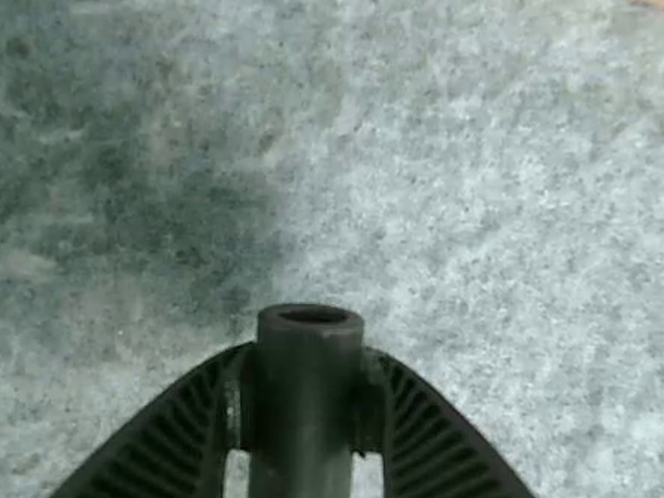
The segment joining the point at (209, 418) and the sleeve at pixel (302, 464) has a length of 0.8 in.
The segment joining the point at (596, 14) and the point at (566, 33) has a length of 0.4 in.
The segment joining the point at (314, 245) and the point at (609, 78) has a length of 3.3 in.
